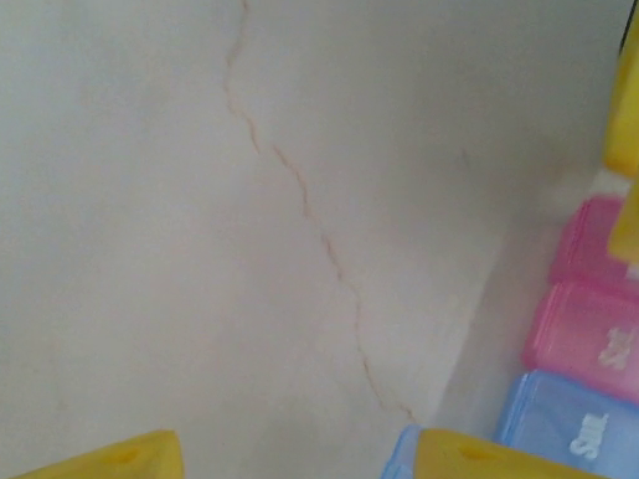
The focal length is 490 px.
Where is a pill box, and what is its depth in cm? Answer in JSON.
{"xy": [618, 343], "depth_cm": 13.6}
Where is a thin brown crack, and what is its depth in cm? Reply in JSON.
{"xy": [237, 109], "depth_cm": 20.1}
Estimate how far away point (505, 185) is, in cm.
17.5
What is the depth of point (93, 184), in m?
0.204
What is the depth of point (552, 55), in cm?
18.4
